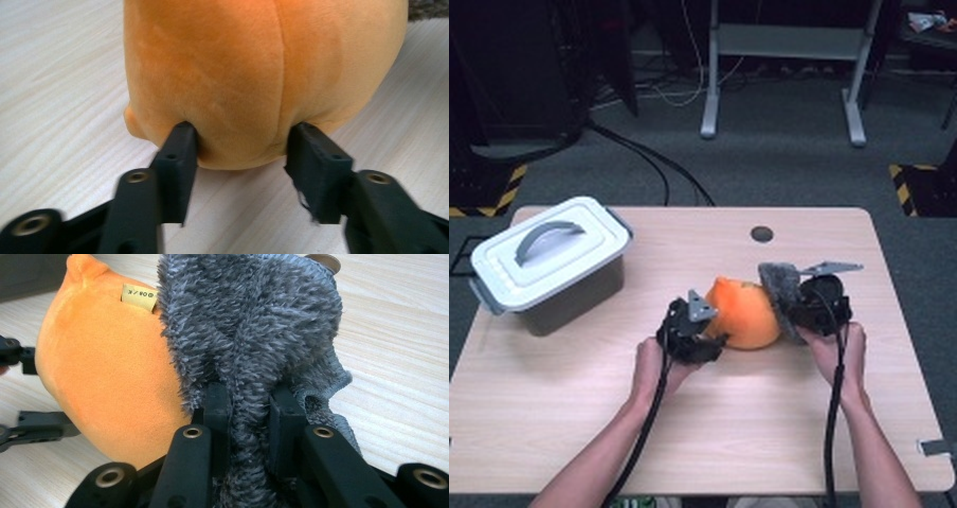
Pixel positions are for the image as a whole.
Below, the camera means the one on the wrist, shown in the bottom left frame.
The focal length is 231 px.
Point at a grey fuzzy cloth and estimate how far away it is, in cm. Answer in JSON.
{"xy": [249, 333], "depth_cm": 8.6}
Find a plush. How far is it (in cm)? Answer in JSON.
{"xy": [99, 376], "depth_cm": 12.9}
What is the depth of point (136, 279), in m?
0.309
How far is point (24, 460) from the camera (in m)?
0.197
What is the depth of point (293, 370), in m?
0.093
